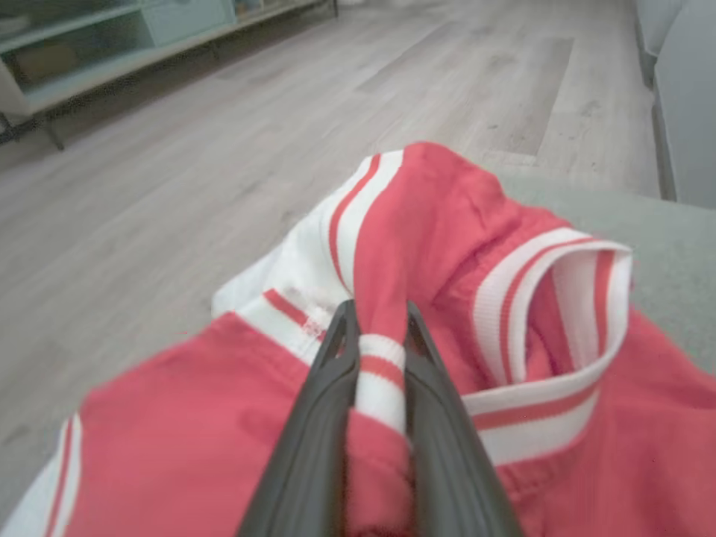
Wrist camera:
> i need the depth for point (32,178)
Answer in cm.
roughly 119.6 cm
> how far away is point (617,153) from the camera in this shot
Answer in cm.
roughly 94.5 cm
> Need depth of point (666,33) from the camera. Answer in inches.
roughly 44.0 in
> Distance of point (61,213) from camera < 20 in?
no
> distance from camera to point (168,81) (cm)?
roughly 178.5 cm
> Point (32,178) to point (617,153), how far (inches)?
roughly 69.5 in
